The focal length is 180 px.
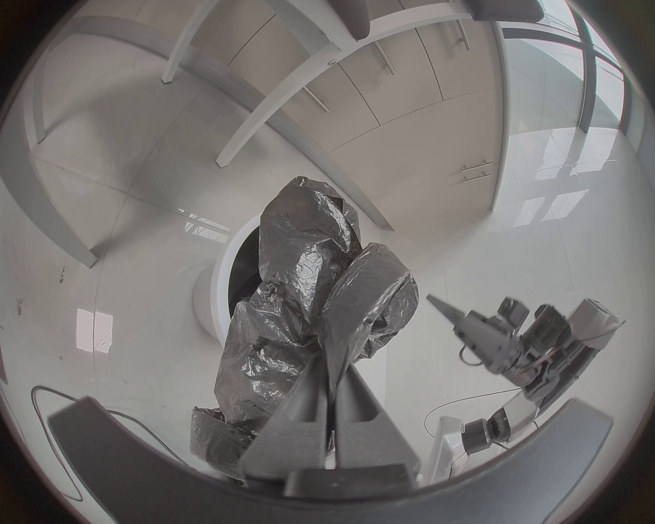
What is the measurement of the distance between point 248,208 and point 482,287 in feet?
3.807

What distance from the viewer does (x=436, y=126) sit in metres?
0.444

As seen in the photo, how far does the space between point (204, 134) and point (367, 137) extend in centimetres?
51.5

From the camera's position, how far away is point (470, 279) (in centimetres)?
83.2

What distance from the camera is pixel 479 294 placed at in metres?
0.783

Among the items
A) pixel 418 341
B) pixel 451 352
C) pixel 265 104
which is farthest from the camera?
pixel 418 341

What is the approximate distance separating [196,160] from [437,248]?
121.7cm

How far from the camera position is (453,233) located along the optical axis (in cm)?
95.0

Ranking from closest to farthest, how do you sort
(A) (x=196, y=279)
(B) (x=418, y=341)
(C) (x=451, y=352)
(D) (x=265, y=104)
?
(D) (x=265, y=104) → (A) (x=196, y=279) → (C) (x=451, y=352) → (B) (x=418, y=341)

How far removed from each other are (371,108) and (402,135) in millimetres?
152

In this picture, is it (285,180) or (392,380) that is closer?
(285,180)

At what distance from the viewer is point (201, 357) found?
285 mm

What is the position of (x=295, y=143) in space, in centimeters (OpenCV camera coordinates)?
(-13.1, -48.3, 62.7)

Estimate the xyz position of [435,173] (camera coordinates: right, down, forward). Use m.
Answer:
(0.473, -0.394, 0.653)

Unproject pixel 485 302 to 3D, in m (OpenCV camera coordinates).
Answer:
(0.859, 0.217, 0.752)

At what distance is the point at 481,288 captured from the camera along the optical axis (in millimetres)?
783

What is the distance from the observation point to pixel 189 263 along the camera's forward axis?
307mm

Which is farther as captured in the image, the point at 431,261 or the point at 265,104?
the point at 431,261

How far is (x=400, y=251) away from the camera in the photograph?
1.150 meters

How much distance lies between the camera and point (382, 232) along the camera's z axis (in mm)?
1269

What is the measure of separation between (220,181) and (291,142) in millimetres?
390

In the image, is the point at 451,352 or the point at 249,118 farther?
the point at 451,352

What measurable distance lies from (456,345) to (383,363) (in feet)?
1.420
